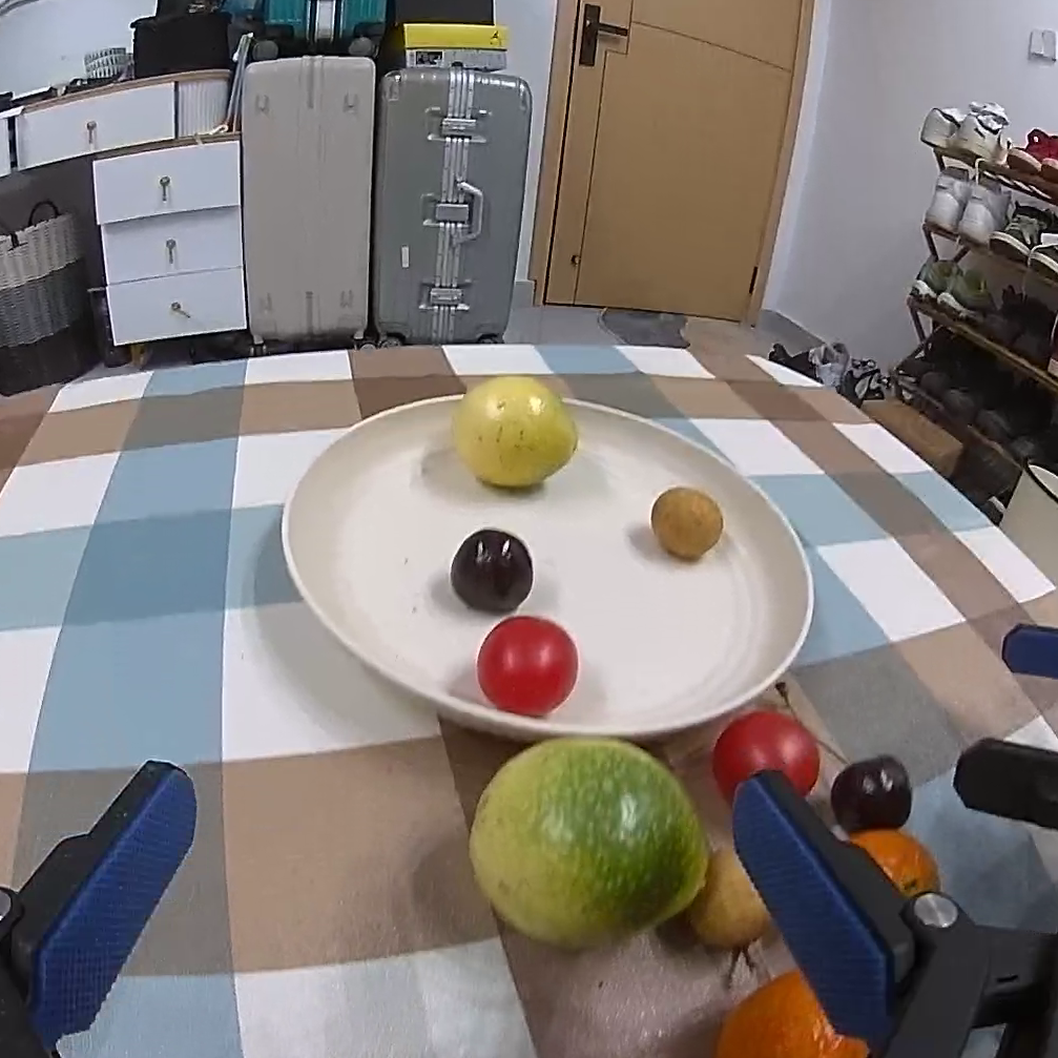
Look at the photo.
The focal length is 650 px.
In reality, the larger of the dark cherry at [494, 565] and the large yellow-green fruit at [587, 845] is the large yellow-green fruit.
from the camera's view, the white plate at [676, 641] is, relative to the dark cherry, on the right.
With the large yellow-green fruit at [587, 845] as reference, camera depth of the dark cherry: farther.
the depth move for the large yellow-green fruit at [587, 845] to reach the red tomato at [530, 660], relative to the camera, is farther
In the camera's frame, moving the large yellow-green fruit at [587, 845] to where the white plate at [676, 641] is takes 5.1 centimeters to the right, 3.0 centimeters up and 10.3 centimeters forward.
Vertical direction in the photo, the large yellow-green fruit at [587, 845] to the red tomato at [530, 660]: up.
